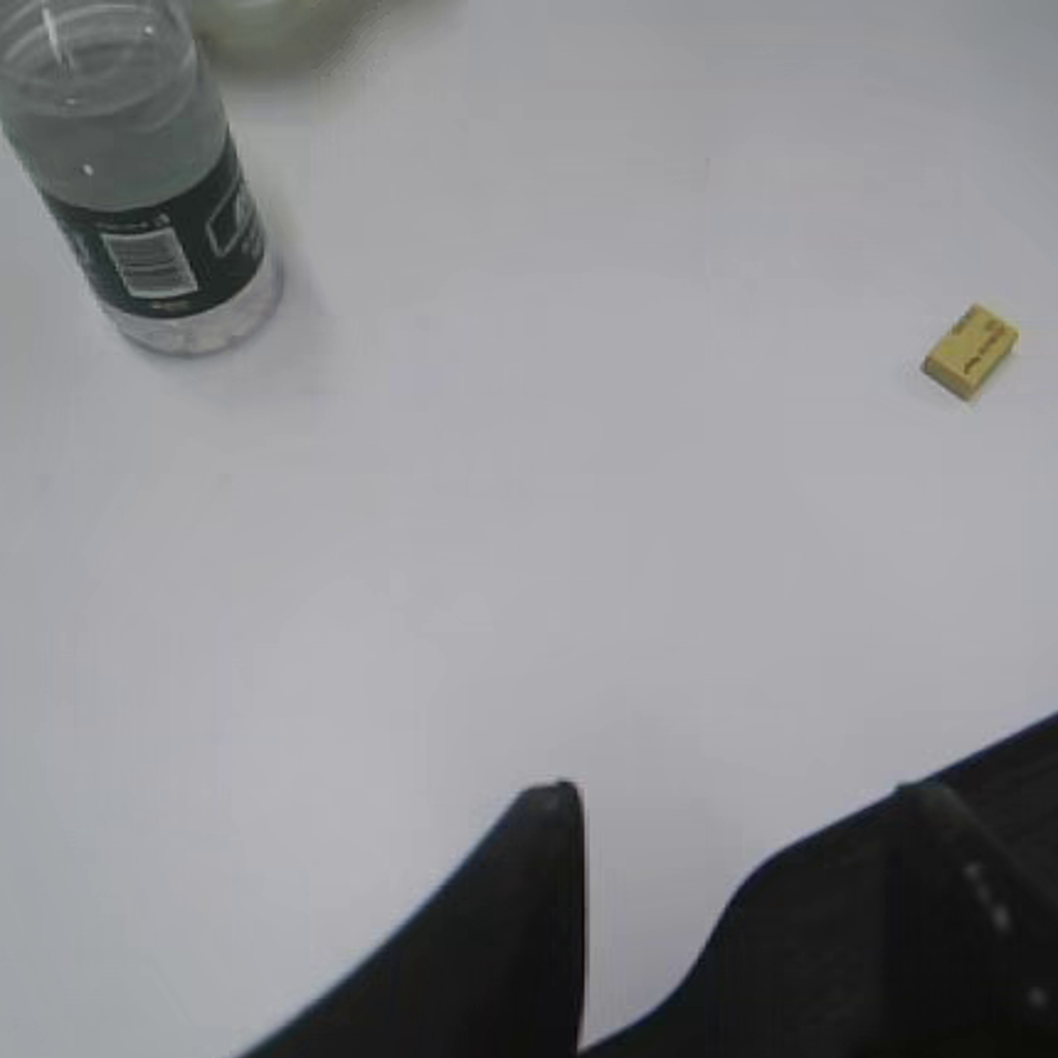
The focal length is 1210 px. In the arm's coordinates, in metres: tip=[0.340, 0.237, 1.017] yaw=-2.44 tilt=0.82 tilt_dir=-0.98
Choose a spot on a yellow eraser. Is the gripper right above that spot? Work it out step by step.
Yellow eraser: at (982, 339)
Going straight down, the gripper lands at: (617, 1037)
Gap right in the image ≈ 0.125 m
Gap up in the image ≈ 0.241 m
Image right, in the arm's axes = (cos(yaw), sin(yaw)) = (cos(-2.44), sin(-2.44)) = (-0.764, -0.645)
Image up, in the arm's axes = (-sin(yaw), cos(yaw)) = (0.645, -0.764)
Move = gap right * image right + gap up * image up = 0.125 * (-0.764, -0.645) + 0.241 * (0.645, -0.764) = (0.060, -0.265) m
Goal = tip + move = (0.340, 0.237) + (0.060, -0.265) = (0.400, -0.028) m
Distance to move = sqrt(0.060^2 + (-0.265)^2) = 0.272 m
Lined up (within 0.02 m)? 0.272 >= 0.02, so no
